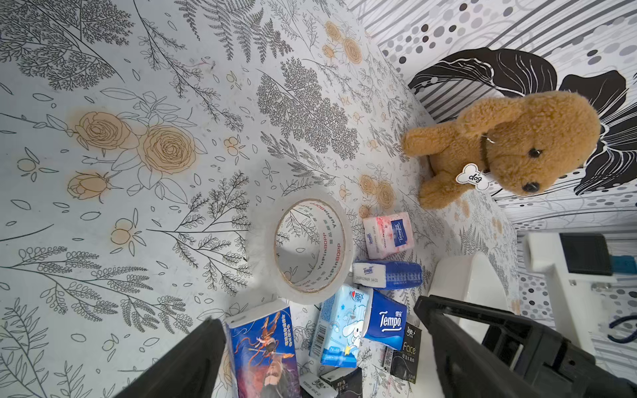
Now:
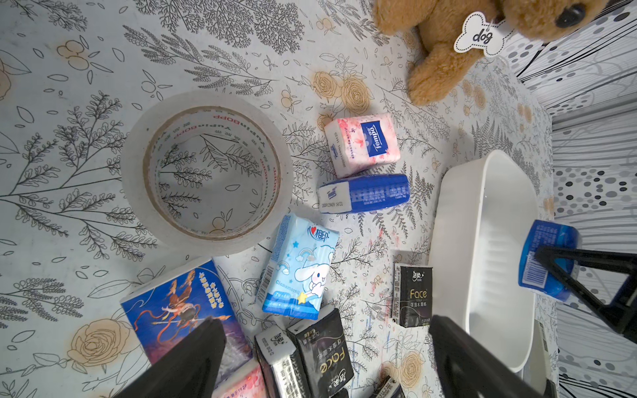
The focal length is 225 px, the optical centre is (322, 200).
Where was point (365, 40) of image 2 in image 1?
[394, 157]
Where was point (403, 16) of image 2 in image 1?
[422, 149]
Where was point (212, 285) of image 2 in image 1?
[288, 326]
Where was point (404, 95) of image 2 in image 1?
[416, 199]
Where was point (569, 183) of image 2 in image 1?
[531, 290]
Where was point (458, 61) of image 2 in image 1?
[457, 187]
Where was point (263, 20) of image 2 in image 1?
[337, 137]
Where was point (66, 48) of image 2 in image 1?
[228, 141]
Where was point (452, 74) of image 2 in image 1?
[451, 194]
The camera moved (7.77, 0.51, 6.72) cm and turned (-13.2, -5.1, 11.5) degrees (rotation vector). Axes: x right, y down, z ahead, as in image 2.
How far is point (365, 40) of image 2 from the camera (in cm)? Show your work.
In image 1: (394, 157)
Lens distortion: small, but non-square pixels can throw off triangulation
Depth: about 27.4 cm
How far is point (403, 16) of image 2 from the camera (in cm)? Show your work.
In image 1: (422, 149)
Lens distortion: small, but non-square pixels can throw off triangulation
Depth: about 26.8 cm
